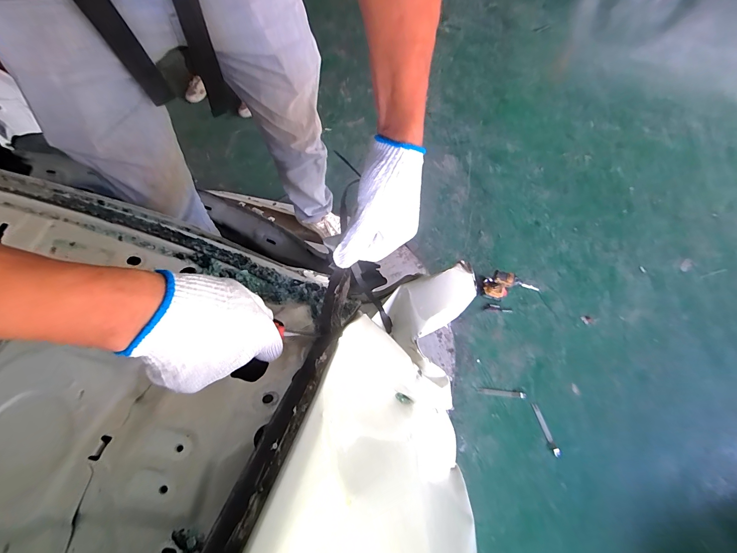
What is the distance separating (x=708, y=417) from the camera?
4.970ft

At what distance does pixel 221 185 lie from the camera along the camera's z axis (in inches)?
78.38

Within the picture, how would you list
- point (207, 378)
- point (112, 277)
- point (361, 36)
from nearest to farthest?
point (112, 277), point (207, 378), point (361, 36)

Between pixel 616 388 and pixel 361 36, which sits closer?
pixel 616 388

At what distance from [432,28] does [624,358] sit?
1933 millimetres

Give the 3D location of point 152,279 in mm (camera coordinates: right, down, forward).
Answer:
(-157, 2, 241)

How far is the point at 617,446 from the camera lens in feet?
4.907

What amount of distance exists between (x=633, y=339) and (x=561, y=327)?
0.374m

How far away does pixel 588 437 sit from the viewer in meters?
1.508

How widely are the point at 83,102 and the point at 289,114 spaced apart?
0.297m

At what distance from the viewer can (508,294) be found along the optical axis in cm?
178.7

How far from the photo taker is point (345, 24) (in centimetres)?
236.3

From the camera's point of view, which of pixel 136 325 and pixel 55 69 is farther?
pixel 55 69

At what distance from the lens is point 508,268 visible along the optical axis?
183.5 cm

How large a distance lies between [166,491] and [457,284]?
1.393 feet

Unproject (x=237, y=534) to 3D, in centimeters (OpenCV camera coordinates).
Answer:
(-8.5, 16.8, 21.6)

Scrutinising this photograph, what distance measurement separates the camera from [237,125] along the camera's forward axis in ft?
6.944

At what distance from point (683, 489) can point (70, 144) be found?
231.5cm

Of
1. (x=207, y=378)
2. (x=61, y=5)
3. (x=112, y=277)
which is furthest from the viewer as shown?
(x=61, y=5)

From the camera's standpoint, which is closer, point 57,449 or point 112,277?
point 112,277

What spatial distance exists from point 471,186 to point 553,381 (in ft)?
3.863

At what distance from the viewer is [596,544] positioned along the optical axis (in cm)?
134.3

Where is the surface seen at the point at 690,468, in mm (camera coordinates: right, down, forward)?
(1430, 851, 1465)
